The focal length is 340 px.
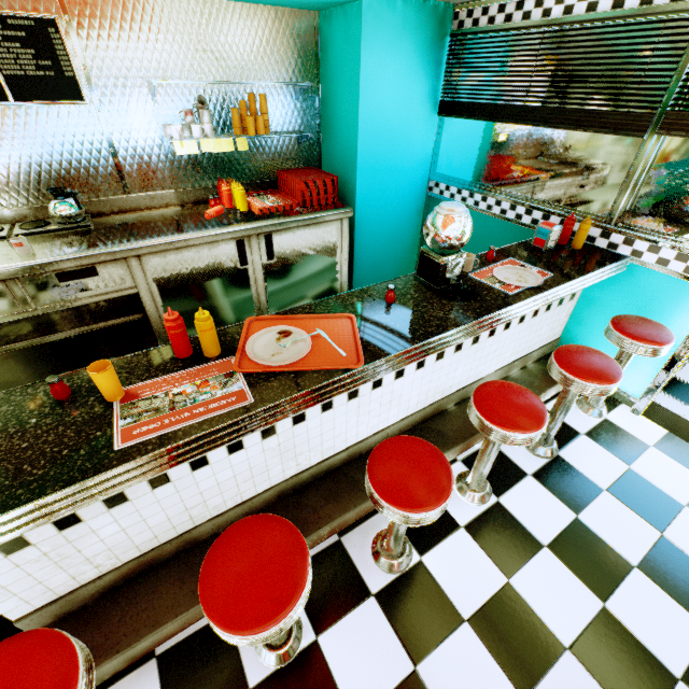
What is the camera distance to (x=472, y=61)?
121 inches

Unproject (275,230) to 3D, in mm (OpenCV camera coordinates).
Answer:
(-633, -1035, 3139)

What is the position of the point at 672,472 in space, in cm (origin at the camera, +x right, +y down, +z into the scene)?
(230, 90, 242)

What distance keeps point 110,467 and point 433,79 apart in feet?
13.3

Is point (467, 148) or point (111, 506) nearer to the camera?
point (111, 506)

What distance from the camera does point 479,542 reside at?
6.65 feet

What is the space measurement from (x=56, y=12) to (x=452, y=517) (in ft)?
14.1

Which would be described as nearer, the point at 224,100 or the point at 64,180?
the point at 64,180

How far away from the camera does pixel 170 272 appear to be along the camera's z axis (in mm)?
2846

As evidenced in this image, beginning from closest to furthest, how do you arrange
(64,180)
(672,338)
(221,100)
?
1. (672,338)
2. (64,180)
3. (221,100)

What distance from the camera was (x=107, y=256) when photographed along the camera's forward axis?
2527mm

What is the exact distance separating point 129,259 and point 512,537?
3254mm

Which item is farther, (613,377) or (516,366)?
(516,366)

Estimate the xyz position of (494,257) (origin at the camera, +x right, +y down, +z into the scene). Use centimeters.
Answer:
(108, -62, 248)

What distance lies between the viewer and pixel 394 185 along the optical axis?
12.3 feet

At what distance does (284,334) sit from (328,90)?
2996mm

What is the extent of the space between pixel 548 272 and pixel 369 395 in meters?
1.46

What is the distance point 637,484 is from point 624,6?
10.2 ft

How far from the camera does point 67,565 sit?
1.46 metres

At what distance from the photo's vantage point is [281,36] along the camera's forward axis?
10.2ft

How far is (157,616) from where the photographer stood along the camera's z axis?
1.60 m

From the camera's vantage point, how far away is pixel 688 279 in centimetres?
233

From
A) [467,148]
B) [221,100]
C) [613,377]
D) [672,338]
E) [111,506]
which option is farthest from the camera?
[467,148]
